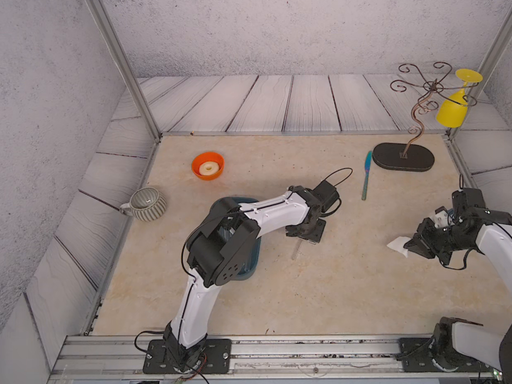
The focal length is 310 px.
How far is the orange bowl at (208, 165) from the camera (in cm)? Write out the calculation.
Endpoints: (193, 158), (222, 172)
Physical size ≈ 11.6 cm
Size in the image = √((222 − 193)² + (172 − 158)²) = 32 px
Distance from the camera = focal length × physical size / size in the image = 310 × 11.6 / 32 = 112.4 cm
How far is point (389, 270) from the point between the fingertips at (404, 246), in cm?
10.4
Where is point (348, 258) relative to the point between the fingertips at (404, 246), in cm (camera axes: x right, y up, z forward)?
-13.4, -5.7, 8.0
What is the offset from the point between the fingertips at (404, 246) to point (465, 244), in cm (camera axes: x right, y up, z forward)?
7.3, 4.8, -15.3
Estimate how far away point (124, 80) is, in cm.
104.8
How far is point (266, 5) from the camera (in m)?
0.906
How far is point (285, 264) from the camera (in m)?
0.902
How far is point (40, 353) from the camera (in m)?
0.701
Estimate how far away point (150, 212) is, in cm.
94.0
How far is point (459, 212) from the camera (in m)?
0.697
